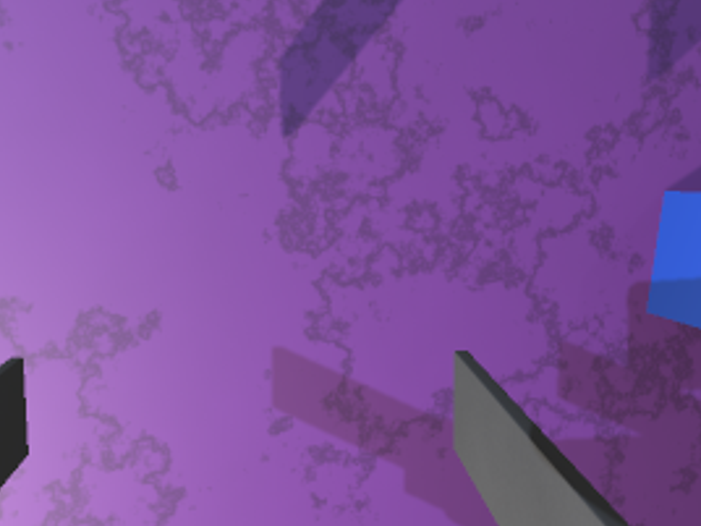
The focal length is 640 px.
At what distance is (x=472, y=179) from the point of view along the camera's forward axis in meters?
0.27

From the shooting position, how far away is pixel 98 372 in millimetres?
233

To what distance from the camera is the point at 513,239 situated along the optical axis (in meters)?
0.28

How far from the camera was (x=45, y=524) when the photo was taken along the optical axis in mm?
236

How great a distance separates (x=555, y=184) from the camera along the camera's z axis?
28.0cm
